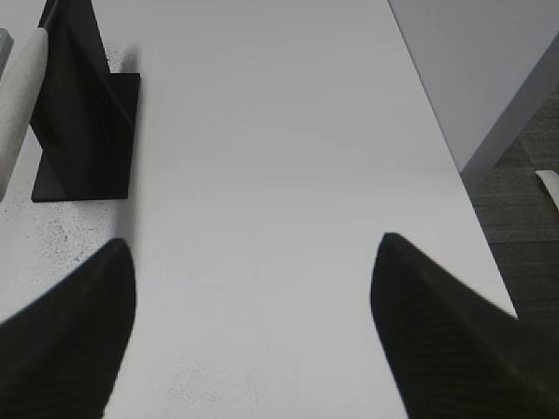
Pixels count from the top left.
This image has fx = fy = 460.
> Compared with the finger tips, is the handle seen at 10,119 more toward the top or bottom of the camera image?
Top.
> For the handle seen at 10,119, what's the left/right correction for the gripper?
Left 13.2 cm.
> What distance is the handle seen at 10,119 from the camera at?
25.3 cm.
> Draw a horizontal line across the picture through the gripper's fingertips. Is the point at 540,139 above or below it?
Above.
